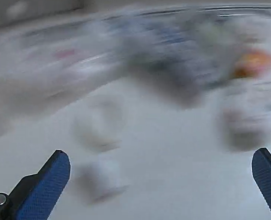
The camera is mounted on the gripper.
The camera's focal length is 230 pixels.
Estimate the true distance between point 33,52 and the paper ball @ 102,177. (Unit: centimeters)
21.6
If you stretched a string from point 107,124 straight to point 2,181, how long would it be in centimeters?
11.9
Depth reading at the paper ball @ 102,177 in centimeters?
18.4
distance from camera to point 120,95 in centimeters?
24.2
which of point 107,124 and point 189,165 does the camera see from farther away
point 107,124
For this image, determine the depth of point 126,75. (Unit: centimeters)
26.1
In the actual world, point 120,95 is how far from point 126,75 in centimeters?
3.1
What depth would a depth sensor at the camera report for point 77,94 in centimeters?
24.6
